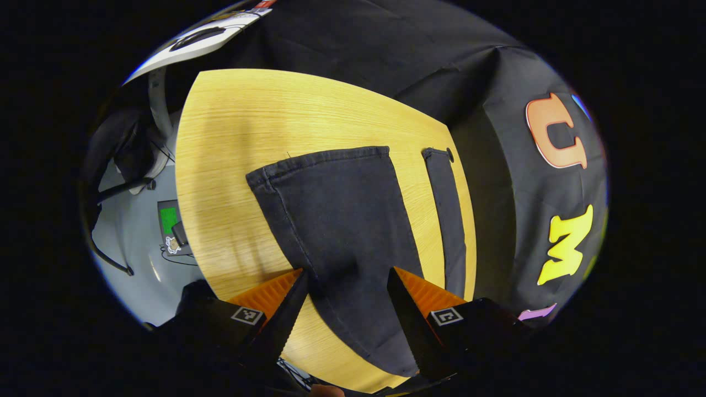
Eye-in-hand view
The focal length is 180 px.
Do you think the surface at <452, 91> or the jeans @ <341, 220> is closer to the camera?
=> The jeans @ <341, 220>
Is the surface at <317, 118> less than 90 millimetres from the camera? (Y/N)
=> N
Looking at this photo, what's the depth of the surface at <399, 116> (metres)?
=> 0.268 metres
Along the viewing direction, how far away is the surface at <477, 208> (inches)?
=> 21.2 inches
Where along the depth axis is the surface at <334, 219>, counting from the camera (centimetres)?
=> 15.0 centimetres
